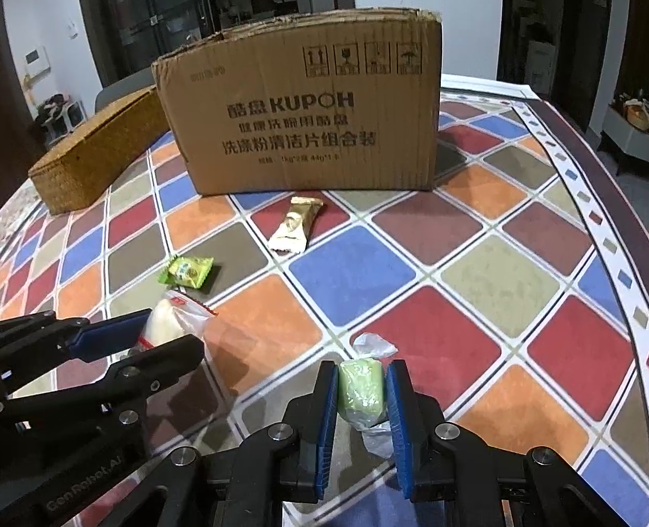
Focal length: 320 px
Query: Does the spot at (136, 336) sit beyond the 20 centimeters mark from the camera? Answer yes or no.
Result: No.
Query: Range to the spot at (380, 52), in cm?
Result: The camera is 18.4 centimeters from the spot at (380, 52).
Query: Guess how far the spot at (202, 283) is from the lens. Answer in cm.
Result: The spot at (202, 283) sits about 23.4 centimeters away.
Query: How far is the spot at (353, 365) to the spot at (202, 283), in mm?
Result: roughly 157 millimeters
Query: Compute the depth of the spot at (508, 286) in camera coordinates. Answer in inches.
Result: 7.5 inches, roughly.
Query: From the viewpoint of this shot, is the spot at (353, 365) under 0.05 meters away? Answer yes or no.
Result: No.
